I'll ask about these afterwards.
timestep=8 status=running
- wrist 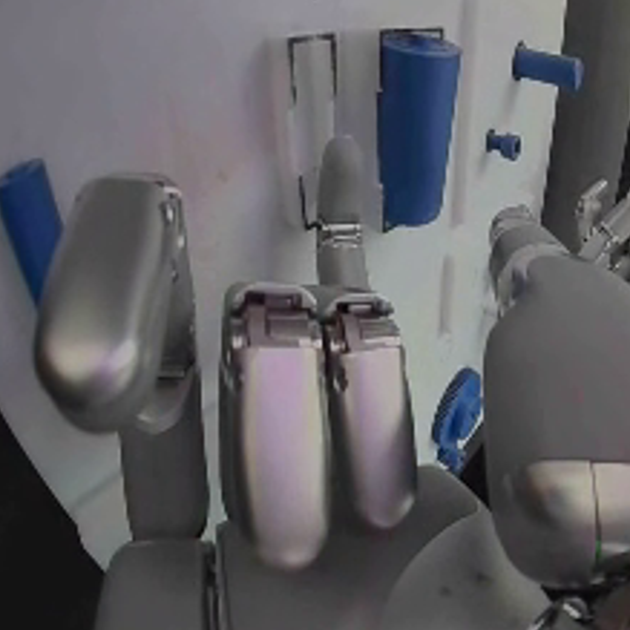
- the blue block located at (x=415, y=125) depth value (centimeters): 13.1
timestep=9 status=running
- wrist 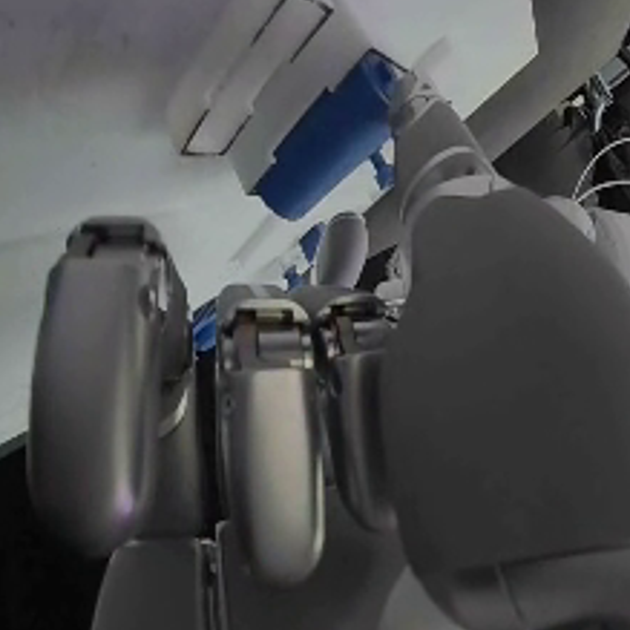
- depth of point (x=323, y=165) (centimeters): 13.2
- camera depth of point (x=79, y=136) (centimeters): 9.7
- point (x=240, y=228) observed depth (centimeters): 22.1
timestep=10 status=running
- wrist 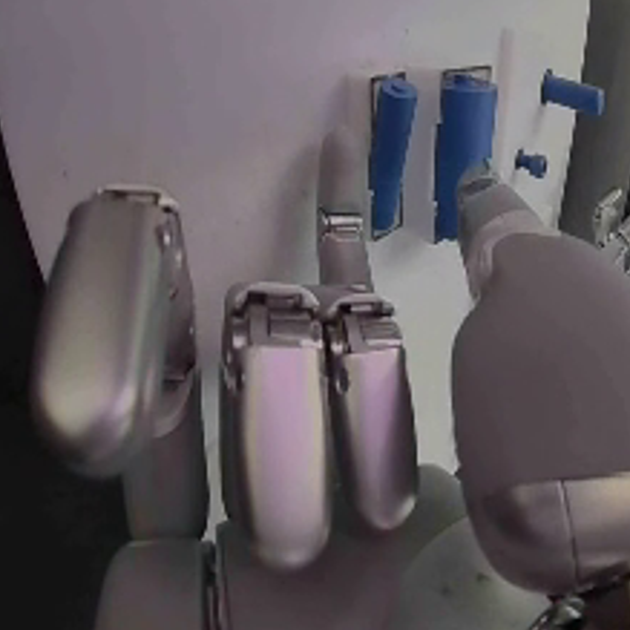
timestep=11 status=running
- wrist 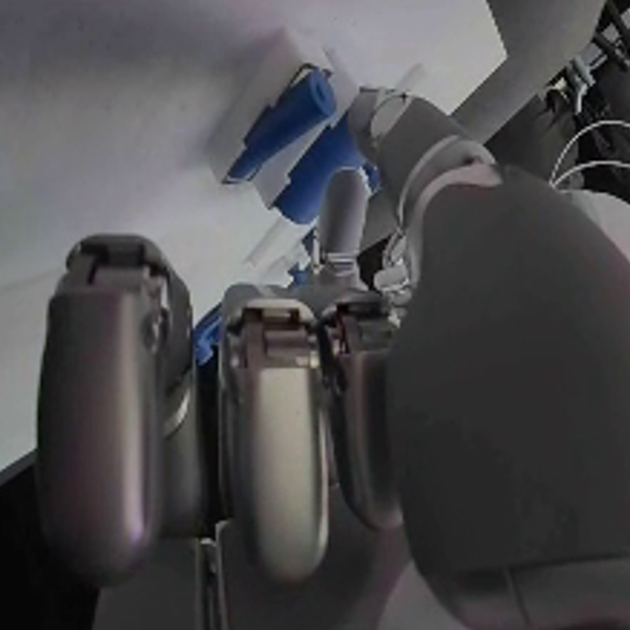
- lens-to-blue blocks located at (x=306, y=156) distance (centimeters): 16.6
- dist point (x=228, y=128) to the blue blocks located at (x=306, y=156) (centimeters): 3.8
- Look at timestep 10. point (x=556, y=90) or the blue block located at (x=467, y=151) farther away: point (x=556, y=90)
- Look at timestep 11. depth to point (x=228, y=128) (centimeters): 14.2
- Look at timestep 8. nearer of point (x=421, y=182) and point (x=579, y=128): point (x=421, y=182)
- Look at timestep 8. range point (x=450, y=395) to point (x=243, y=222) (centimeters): 21.0
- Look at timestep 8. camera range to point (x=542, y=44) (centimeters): 21.0
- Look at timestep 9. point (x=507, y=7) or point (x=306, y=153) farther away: point (x=507, y=7)
